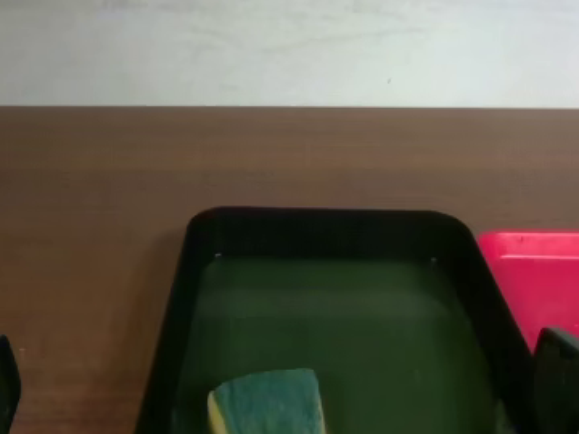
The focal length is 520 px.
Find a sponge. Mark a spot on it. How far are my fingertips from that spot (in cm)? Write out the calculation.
Where the fingertips would meet: at (272, 359), depth ≈ 9.5 cm
Sponge: at (264, 405), depth ≈ 24.2 cm
Forward = object depth - fingertip depth = 24.2 - 9.5 = 14.7 cm
Right of the fingertips ≈ -0.5 cm
Down from the fingertips ≈ 7.4 cm
Total distance = √(forward² + right² + down²) = √(14.7² + (-0.5)² + 7.4²) = 16.5 cm
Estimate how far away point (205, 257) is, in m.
0.367
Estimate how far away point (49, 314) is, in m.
0.331
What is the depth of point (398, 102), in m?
0.637
